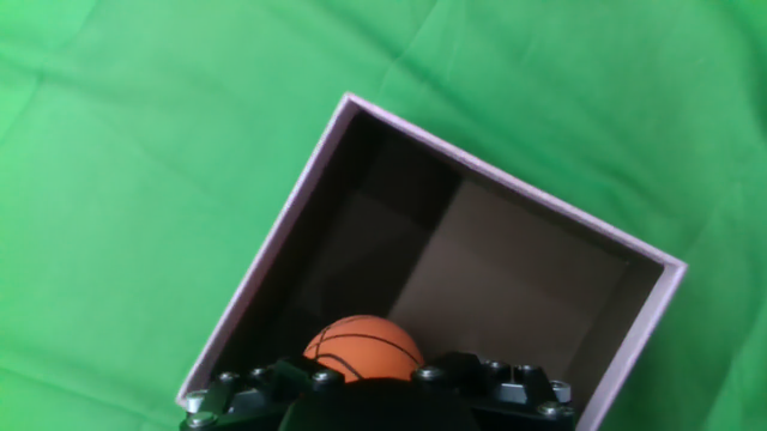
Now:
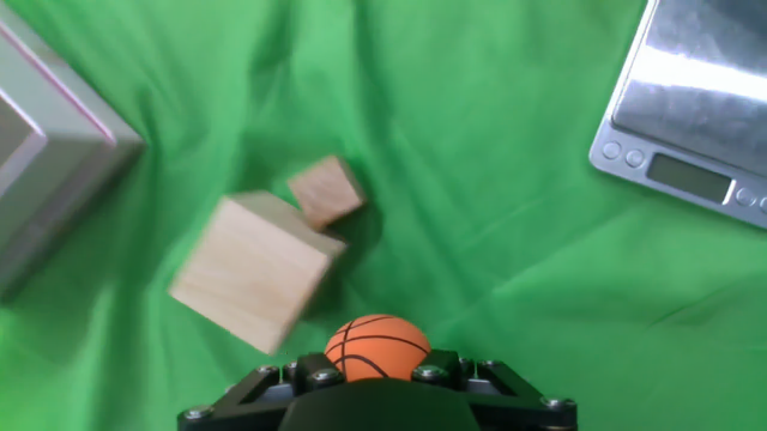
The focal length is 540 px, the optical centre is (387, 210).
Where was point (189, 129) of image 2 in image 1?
[680, 217]
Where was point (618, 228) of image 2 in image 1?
out of view
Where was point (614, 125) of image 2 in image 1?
out of view
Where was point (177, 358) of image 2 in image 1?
out of view
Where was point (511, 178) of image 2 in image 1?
out of view
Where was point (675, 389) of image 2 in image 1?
out of view
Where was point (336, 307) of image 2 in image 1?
out of view
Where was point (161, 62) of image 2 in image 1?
[620, 155]
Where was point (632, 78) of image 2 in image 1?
out of view
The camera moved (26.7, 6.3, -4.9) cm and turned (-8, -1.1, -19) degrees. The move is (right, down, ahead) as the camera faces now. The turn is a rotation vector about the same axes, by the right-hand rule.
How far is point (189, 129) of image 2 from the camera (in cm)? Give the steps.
Same point in image 1: (680, 217)
Lens distortion: small
Corrected for the turn = (680, 217) rotated by (8, 1.1, 19) degrees = (686, 240)
Shift in x = 686 − 189 = 497 px
Pixels from centre = 686 − 387 = 299 px
Depth = (focal length × move right − pixels from centre × move ahead) ÷ shift = (540 × 26.7 − 299 × (-4.9)) ÷ 497 = (14418 − (-1465.1)) ÷ 497 = 15883.1 ÷ 497 = 32.0 cm
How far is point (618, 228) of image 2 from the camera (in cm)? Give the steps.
Same point in image 1: out of view, so can't triangulate
Depth by eye ≈ 30.0 cm
